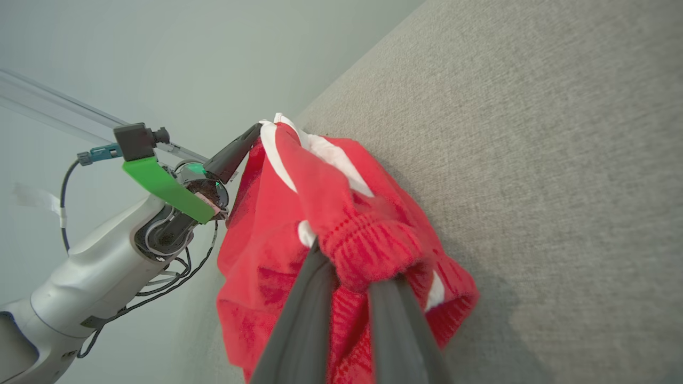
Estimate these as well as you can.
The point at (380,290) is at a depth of 6.7 cm.
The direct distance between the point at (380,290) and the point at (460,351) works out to 6.5 cm.
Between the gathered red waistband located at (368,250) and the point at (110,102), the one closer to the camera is the gathered red waistband located at (368,250).
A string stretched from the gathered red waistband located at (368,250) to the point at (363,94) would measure 20.9 cm.
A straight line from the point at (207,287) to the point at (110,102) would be 82.8 cm long.
